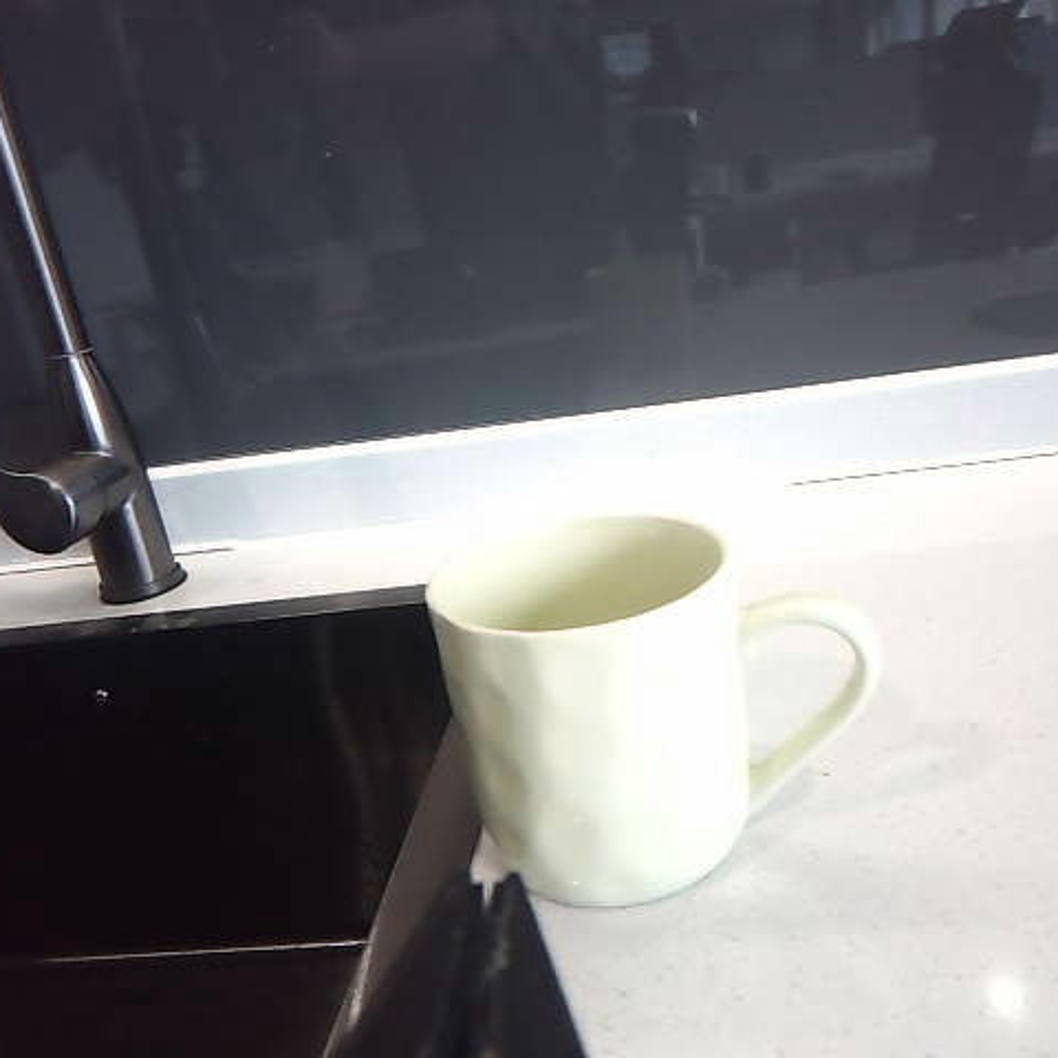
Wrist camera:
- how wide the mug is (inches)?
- 4.6 inches
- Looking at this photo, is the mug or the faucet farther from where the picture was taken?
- the faucet
